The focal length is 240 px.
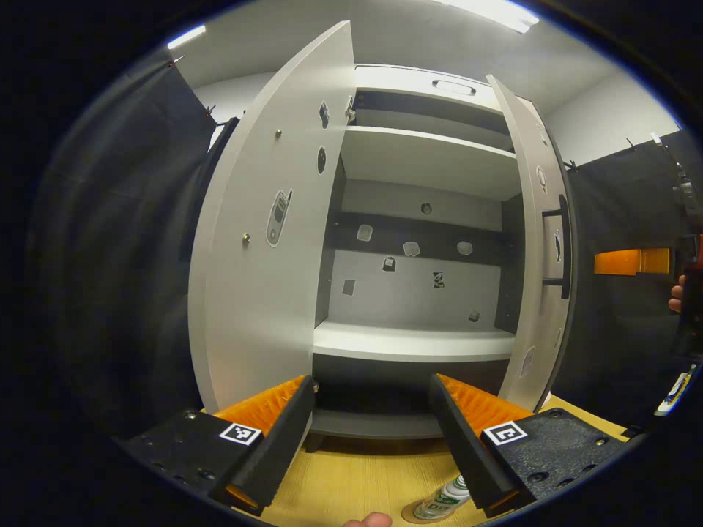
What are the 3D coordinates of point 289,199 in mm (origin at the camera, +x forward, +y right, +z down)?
(216, -61, -71)

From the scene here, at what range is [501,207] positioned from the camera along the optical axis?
1.983ft

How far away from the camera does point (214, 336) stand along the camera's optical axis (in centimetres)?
11.6

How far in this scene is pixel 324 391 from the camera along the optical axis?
1.662 ft

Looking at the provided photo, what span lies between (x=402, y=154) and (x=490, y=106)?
0.291 m

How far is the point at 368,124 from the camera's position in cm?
57.0

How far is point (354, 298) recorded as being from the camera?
62.5 centimetres

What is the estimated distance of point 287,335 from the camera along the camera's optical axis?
244 millimetres

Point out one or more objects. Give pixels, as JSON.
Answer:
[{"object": "bottle", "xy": [445, 499]}, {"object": "coaster", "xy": [416, 514]}]

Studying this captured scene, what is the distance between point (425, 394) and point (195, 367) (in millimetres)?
588

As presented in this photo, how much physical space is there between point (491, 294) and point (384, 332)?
360 mm

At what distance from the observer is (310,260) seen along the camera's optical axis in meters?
0.311

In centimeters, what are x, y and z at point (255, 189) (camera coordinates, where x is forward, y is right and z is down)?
(15.0, -7.0, -5.9)

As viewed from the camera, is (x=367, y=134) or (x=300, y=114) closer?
(x=300, y=114)

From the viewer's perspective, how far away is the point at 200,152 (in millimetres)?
795

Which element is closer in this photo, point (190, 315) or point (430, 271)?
point (190, 315)

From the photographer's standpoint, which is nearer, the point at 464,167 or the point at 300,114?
the point at 300,114

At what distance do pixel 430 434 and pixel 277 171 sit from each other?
1.784ft
